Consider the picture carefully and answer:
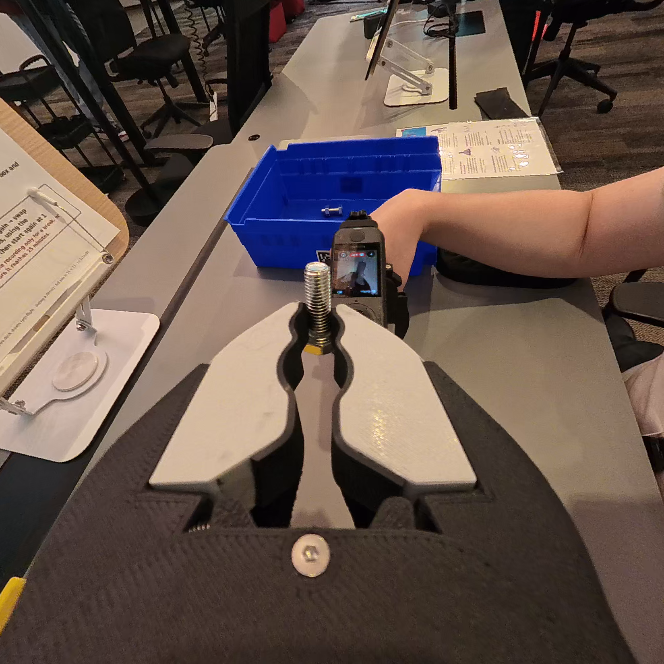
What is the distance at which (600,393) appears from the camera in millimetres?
353

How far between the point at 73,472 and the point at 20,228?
0.276 meters

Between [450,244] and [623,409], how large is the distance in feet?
0.799

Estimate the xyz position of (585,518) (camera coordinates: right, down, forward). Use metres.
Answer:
(0.220, 0.163, 0.294)

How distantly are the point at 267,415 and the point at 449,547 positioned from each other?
0.148 feet

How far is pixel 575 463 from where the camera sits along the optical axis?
319 millimetres

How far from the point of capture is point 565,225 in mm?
372

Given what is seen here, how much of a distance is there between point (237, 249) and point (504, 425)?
48.1 centimetres

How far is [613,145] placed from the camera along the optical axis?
1.752 meters

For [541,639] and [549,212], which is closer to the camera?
[541,639]

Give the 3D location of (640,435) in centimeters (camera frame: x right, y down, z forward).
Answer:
(29.7, 10.0, 32.6)

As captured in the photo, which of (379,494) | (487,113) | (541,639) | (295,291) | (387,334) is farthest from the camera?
(487,113)

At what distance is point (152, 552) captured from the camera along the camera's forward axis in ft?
0.163

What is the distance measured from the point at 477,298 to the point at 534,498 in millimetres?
420

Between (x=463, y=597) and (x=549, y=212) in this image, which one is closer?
(x=463, y=597)

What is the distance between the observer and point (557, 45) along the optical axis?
8.092 ft

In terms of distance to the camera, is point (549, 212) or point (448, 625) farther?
point (549, 212)

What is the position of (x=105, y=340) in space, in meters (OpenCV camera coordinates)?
(-0.345, 0.013, 0.480)

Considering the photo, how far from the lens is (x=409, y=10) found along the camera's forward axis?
135.8 centimetres

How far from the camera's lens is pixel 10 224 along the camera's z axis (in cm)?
31.1

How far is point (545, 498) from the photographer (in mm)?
63

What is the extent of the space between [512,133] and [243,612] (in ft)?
2.773

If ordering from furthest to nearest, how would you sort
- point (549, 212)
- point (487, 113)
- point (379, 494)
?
point (487, 113)
point (549, 212)
point (379, 494)
